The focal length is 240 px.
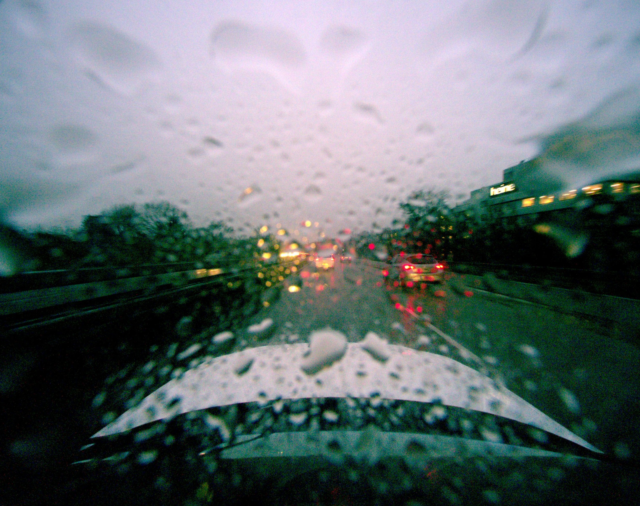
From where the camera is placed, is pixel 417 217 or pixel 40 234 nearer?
pixel 417 217

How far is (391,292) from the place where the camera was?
8.93m

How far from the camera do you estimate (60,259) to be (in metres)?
24.4

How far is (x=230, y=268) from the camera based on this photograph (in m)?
8.22

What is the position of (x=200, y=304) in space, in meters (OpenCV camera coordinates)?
(-3.39, 1.42, 6.55)

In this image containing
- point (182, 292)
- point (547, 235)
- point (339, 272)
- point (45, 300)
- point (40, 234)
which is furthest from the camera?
point (40, 234)

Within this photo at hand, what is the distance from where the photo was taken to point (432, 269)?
8994 mm

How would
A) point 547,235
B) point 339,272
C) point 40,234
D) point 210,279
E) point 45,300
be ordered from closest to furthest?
point 45,300, point 210,279, point 339,272, point 547,235, point 40,234

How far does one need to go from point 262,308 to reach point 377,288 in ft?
17.4

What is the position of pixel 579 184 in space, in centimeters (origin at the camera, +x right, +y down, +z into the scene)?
(4513, -1175, 4232)

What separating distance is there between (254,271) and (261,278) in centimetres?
138

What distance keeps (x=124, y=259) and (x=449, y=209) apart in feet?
135

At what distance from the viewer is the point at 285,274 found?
54.6 ft

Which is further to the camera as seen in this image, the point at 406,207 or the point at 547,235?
the point at 547,235

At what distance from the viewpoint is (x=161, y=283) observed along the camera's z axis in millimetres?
4773

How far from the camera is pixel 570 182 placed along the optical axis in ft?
144

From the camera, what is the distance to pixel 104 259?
19143 mm

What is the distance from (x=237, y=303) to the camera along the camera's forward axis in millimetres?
7221

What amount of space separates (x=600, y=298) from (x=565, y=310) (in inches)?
124

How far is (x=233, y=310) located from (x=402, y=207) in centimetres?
2607

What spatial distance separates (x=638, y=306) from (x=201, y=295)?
37.1ft

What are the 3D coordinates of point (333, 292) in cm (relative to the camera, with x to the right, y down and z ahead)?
(73, 343, 2026)

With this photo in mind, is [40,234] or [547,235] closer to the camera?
[547,235]
